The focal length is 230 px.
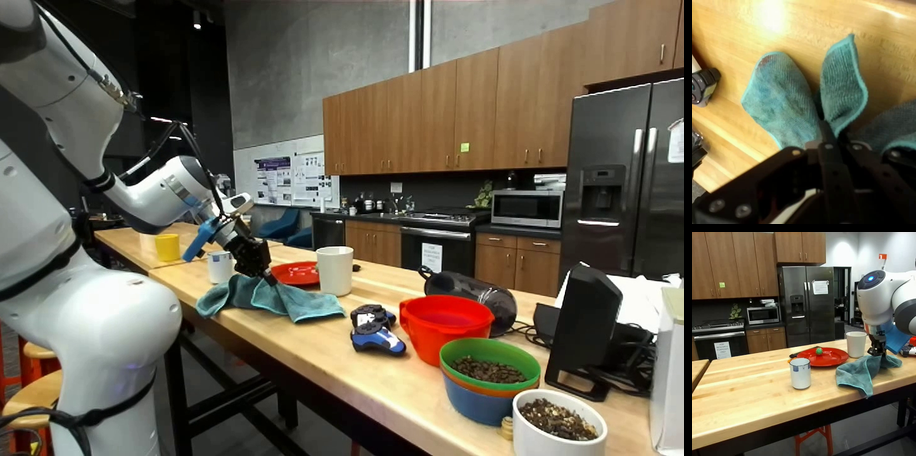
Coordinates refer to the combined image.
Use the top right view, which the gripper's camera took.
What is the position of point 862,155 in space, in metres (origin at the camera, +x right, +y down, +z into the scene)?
(0.030, 0.023, 0.120)

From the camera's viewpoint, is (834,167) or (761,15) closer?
(834,167)

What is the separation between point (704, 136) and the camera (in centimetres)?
46.3

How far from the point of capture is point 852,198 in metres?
0.08

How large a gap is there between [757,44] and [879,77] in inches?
5.41

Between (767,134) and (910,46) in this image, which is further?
(767,134)

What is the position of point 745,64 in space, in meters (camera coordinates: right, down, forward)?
(-0.073, -0.060, 0.283)

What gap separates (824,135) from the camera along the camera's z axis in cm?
14.5

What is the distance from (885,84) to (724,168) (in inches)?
16.17

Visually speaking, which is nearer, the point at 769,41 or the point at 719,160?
the point at 769,41

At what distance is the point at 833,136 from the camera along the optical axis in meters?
0.14

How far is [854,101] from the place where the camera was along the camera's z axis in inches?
6.15

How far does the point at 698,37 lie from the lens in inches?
12.07

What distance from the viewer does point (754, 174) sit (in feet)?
0.33

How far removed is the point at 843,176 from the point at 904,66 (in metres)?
0.13

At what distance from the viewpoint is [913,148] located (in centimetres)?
12.6

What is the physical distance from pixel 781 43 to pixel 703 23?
0.12m
